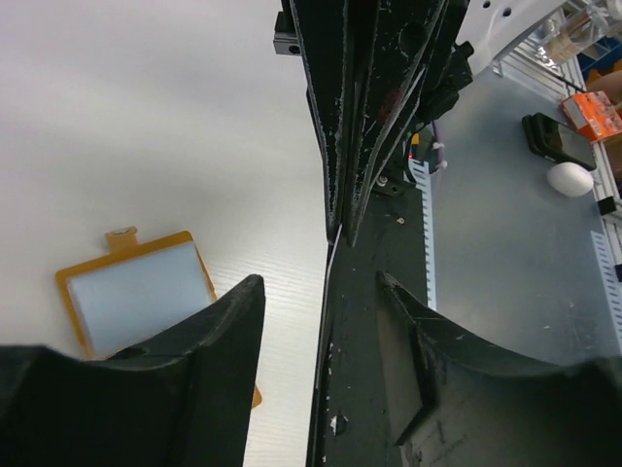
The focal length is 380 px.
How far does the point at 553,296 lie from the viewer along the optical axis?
52.8 cm

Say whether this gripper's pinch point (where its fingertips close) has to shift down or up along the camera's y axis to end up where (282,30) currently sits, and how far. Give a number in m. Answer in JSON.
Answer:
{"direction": "up", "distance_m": 0.110}

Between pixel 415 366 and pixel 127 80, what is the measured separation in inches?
15.44

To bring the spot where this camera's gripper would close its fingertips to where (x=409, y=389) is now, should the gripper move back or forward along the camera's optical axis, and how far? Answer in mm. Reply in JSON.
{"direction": "back", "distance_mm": 61}

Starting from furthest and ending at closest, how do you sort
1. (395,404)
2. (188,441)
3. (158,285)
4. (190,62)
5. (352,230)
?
(190,62)
(158,285)
(352,230)
(395,404)
(188,441)

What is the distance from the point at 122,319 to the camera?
0.925 ft

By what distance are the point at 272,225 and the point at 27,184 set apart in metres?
0.20

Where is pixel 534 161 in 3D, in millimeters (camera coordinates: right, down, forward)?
(366, -121, 632)

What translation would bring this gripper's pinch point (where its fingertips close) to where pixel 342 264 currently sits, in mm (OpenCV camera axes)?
(27, 12, 247)

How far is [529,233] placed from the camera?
0.56 m

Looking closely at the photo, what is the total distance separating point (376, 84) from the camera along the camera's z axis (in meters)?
0.12

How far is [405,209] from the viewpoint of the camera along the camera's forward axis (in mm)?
458

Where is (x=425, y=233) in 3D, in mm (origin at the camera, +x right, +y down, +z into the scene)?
(133, 0, 462)

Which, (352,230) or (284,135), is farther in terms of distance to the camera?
(284,135)

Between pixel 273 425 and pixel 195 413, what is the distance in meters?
0.27

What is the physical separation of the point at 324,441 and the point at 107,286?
218 millimetres

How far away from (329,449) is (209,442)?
285 millimetres

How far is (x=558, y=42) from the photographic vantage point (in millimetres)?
785

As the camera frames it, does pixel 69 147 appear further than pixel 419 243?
No

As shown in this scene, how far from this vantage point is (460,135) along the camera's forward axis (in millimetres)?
570

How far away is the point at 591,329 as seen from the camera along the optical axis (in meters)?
0.54

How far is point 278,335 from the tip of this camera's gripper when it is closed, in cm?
20.7

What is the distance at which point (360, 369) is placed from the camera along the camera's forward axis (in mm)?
361

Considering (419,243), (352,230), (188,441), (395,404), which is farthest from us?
(419,243)

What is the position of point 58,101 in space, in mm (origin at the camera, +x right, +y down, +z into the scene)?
(-225, -116, 329)

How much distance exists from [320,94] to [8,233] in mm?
278

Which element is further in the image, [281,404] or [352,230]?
[281,404]
